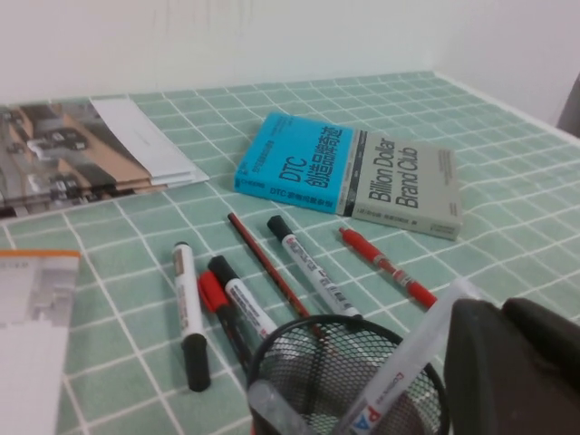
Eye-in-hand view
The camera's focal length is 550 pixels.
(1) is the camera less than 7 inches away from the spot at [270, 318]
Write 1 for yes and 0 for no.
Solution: 0
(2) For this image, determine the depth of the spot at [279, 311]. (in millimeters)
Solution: Seen from the camera, the spot at [279, 311] lies at a depth of 393 millimeters.
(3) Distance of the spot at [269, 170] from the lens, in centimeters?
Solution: Relative to the camera, the spot at [269, 170] sits at a depth of 52.1 centimeters.
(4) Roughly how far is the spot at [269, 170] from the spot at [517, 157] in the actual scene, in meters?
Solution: The segment joining the spot at [269, 170] and the spot at [517, 157] has a length of 0.343 meters.
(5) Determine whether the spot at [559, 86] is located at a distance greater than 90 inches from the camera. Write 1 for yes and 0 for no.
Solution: 0
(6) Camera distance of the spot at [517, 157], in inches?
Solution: The distance from the camera to the spot at [517, 157] is 26.9 inches.
